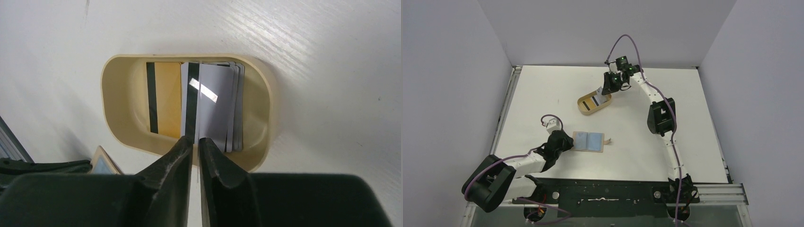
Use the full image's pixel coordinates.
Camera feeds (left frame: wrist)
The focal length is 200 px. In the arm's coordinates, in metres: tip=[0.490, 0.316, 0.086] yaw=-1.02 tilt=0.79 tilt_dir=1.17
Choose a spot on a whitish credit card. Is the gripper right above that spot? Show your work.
Whitish credit card: at (212, 101)
Going straight down, the gripper lands at: (225, 119)
Offset right in the image ≈ -0.013 m
Offset up in the image ≈ 0.016 m
Image right, in the arm's axes = (cos(yaw), sin(yaw)) = (cos(-1.02), sin(-1.02)) = (0.523, -0.852)
Image up, in the arm's axes = (-sin(yaw), cos(yaw)) = (0.852, 0.523)
Move = offset right × image right + offset up × image up = -0.013 × (0.523, -0.852) + 0.016 × (0.852, 0.523) = (0.007, 0.019) m
Goal = tip + move = (0.490, 0.316) + (0.007, 0.019) = (0.497, 0.335) m
Length of the move = √(0.007² + 0.019²) = 0.02025 m
Lined up (within 0.02 m)? 0.02025 ≥ 0.02, so no
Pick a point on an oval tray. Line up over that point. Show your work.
Oval tray: at (258, 156)
Going straight down, the gripper lands at: (225, 119)
Offset right in the image ≈ 0.035 m
Offset up in the image ≈ -0.026 m
Image right, in the arm's axes = (cos(yaw), sin(yaw)) = (cos(-1.02), sin(-1.02)) = (0.523, -0.852)
Image up, in the arm's axes = (-sin(yaw), cos(yaw)) = (0.852, 0.523)
Move = offset right × image right + offset up × image up = 0.035 × (0.523, -0.852) + (-0.026) × (0.852, 0.523) = (-0.004, -0.043) m
Goal = tip + move = (0.490, 0.316) + (-0.004, -0.043) = (0.486, 0.273) m
Length of the move = √((-0.004)² + (-0.043)²) = 0.043 m
Lined up before the move (within 0.02 m)? 0.043 ≥ 0.02, so no
